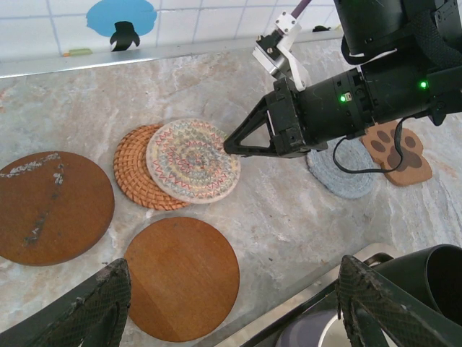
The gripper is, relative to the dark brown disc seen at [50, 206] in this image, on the right.
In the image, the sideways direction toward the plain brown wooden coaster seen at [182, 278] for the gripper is left.
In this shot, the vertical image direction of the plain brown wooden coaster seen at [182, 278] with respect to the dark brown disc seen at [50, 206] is down.
